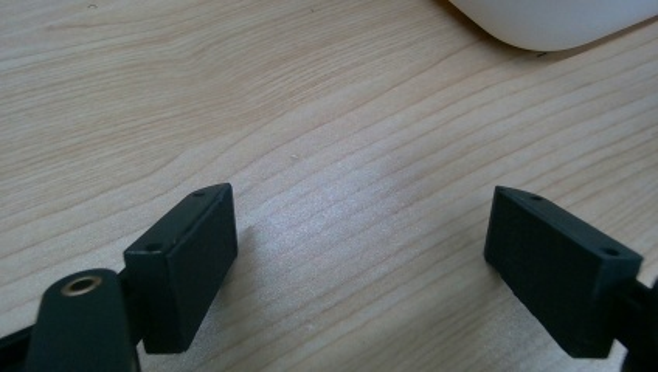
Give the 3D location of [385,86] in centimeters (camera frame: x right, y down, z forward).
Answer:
(2.3, -4.1, 13.6)

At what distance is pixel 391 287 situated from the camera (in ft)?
0.327

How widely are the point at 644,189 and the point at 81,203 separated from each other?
19.1 cm

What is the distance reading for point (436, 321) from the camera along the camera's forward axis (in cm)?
9.5

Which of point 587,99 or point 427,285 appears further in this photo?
point 587,99

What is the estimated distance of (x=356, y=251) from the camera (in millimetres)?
105

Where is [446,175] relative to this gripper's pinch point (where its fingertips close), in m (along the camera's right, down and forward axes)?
(0.031, -0.011, 0.004)

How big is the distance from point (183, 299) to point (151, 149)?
76mm

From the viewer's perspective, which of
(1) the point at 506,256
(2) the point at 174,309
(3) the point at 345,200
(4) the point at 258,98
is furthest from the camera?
(4) the point at 258,98

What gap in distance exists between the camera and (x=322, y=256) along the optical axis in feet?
0.341

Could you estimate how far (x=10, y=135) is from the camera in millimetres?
123

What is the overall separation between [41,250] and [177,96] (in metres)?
0.069

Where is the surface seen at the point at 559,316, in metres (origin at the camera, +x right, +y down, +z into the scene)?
(0.047, 0.027, 0.068)

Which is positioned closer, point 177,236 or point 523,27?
point 177,236

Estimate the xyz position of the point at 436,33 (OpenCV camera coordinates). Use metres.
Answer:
(0.049, -0.069, 0.152)

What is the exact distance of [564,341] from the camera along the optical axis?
67mm

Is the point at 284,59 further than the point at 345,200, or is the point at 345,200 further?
the point at 284,59

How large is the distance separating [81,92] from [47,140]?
0.024 metres

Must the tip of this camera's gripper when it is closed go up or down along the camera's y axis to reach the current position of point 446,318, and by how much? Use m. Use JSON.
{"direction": "down", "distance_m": 0.030}

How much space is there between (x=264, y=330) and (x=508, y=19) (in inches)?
5.60

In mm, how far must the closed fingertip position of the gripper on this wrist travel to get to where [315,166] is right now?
21

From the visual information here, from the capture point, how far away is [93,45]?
14.6cm

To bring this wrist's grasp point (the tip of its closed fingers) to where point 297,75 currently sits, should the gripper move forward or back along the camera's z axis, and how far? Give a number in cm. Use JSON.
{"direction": "forward", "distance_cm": 2.5}

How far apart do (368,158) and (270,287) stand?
5.5 centimetres

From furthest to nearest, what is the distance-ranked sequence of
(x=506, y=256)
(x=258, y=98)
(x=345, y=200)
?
(x=258, y=98), (x=345, y=200), (x=506, y=256)

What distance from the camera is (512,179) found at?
11.7 cm

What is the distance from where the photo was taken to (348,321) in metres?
0.095
